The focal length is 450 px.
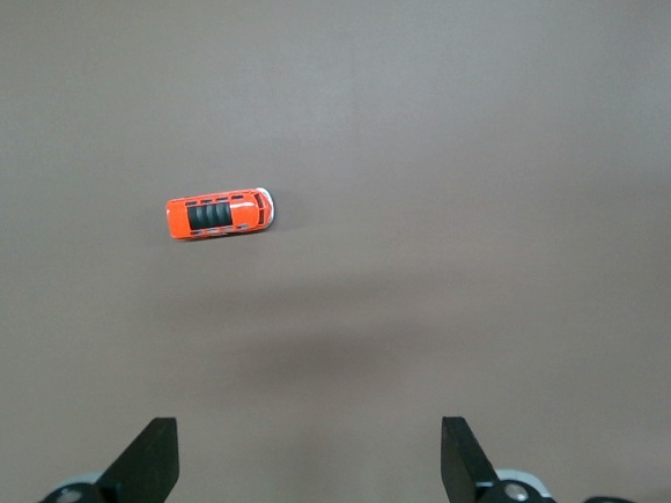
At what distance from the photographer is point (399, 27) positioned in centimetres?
53.6

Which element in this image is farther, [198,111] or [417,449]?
[417,449]

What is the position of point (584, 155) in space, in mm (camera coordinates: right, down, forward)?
(316, -122, 563)

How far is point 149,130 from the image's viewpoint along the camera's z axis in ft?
1.815

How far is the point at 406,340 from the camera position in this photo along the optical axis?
0.601 m

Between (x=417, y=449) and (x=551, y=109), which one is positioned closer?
(x=551, y=109)

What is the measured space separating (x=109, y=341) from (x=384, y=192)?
0.415m

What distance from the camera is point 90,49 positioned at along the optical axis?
0.536 metres

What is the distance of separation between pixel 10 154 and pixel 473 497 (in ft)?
2.129

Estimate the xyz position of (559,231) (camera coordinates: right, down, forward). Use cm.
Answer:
(29.2, -2.5, 57.9)

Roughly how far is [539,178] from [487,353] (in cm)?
24.0

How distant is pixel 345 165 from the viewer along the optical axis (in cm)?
56.3

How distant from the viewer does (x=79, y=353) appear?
60.0 cm

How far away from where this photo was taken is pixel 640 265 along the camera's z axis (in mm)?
588

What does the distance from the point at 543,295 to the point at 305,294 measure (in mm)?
316

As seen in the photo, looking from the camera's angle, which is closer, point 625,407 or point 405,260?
point 405,260

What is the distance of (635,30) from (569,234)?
0.256 m

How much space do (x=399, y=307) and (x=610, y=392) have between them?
12.80 inches

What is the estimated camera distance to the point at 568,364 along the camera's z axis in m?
0.610

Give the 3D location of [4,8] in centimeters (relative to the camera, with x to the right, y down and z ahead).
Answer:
(-38.7, -28.4, 52.8)

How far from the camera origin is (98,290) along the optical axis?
1.925ft
